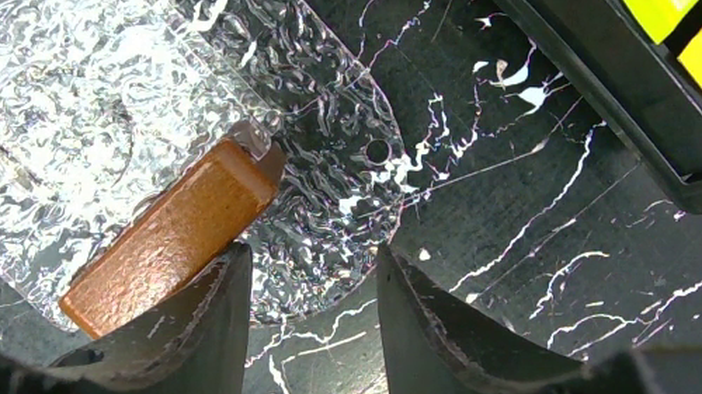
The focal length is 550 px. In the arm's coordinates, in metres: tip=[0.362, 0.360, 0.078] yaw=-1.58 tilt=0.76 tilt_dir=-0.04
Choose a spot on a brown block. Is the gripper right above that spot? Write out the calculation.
Brown block: pixel (197, 218)
Going straight down, the gripper lands at: (313, 219)
Gap right in the image ≈ -0.028 m
Gap up in the image ≈ 0.015 m
Image right, in the arm's axes = (cos(yaw), sin(yaw)) = (cos(-1.58), sin(-1.58)) = (-0.009, -1.000)
Image up, in the arm's axes = (-sin(yaw), cos(yaw)) = (1.000, -0.009)
Move = gap right · image right + gap up · image up = -0.028 · (-0.009, -1.000) + 0.015 · (1.000, -0.009) = (0.015, 0.028) m
Target = tip + move = (0.362, 0.360) + (0.015, 0.028) = (0.377, 0.388) m
Length of the move = √(0.015² + 0.028²) = 0.032 m
Lined up (within 0.02 m)? 0.032 ≥ 0.02, so no
